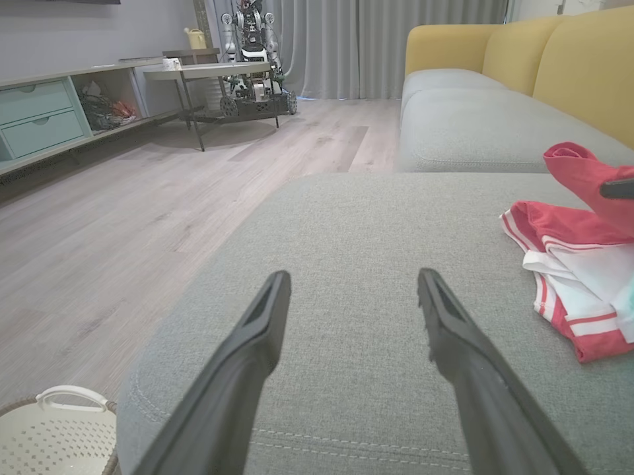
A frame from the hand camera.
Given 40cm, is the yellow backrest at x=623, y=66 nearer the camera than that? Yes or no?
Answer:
no
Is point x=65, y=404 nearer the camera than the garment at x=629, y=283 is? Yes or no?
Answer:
no
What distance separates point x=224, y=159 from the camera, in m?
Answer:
1.939m
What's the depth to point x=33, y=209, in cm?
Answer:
155.5cm
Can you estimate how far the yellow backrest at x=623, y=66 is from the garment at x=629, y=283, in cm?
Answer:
93.6cm
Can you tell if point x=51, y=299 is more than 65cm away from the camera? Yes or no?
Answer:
yes
